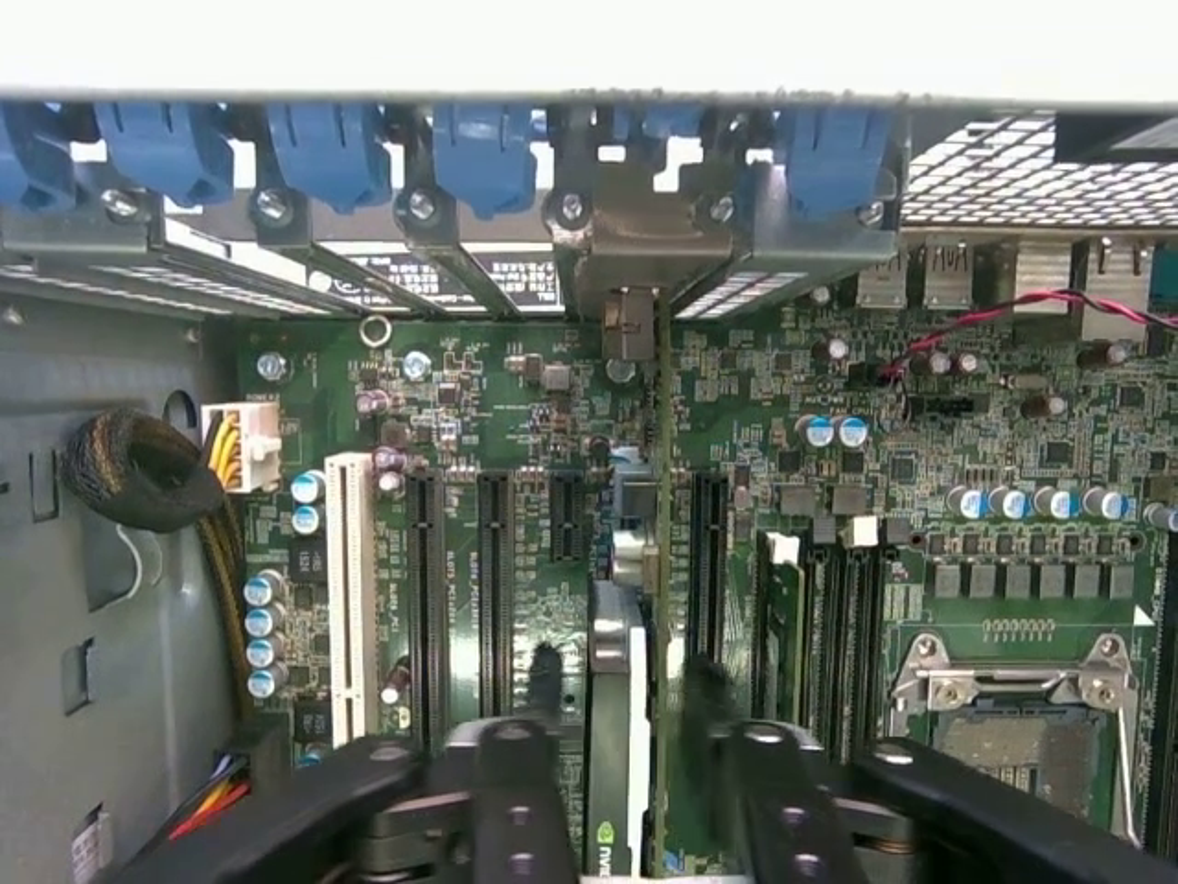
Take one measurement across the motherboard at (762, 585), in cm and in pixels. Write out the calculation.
Real span ≈ 26.6 cm
Opposite edges: (271, 607), (1165, 568)
Span in pixels = √((1165 − 271)² + (607 − 568)²) = 895 px
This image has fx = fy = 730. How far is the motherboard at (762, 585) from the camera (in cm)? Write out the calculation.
Distance = focal length × real span ÷ span in pixels = 730 × 26.6 ÷ 895 = 21.7 cm
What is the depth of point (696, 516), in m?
0.209
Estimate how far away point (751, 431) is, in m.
0.210
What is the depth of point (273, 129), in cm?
8.3
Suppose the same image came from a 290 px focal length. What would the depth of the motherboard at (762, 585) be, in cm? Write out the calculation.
Distance = focal length × real span ÷ span in pixels = 290 × 26.6 ÷ 895 = 8.6 cm
